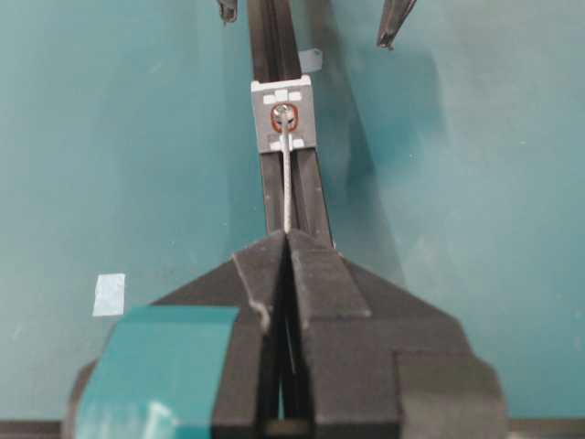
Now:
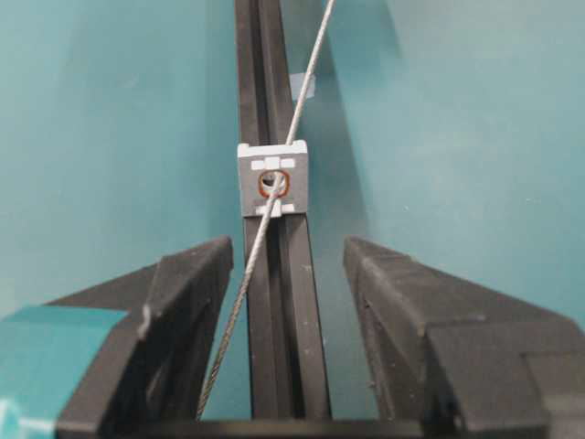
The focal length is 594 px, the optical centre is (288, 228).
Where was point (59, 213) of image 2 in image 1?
[97, 176]
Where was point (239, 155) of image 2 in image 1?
[252, 90]
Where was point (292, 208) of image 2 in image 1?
[302, 143]
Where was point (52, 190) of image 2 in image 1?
[89, 158]
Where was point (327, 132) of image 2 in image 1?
[335, 97]
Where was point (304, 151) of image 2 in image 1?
[309, 83]
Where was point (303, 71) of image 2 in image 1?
[310, 47]
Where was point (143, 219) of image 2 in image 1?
[171, 177]
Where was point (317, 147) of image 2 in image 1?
[326, 110]
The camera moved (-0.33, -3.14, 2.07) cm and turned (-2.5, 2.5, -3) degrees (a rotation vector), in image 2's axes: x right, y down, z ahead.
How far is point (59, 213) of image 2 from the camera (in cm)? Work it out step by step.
In image 1: (97, 176)
Lens distortion: small
Without the rotation = (97, 176) rotated by (2.5, -2.5, 3) degrees = (71, 138)
Disparity in y = 138 - 213 = -75 px
Pixels from centre = 138 - 228 = -90 px
Depth = (focal length * move down - pixels from centre * move ahead) / disparity = (594 * (-3.14) - (-90) * 2.07) / (-75) = (-1865.16 - (-186.3)) / (-75) = -1678.86 / (-75) = 22.4 cm
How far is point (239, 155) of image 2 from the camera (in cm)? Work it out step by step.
In image 1: (252, 90)
Lens distortion: small
Without the rotation = (252, 90) rotated by (2.5, -2.5, 3) degrees = (233, 59)
Disparity in y = 59 - 155 = -96 px
Pixels from centre = 59 - 228 = -169 px
Depth = (focal length * move down - pixels from centre * move ahead) / disparity = (594 * (-3.14) - (-169) * 2.07) / (-96) = (-1865.16 - (-349.83)) / (-96) = -1515.33 / (-96) = 15.8 cm
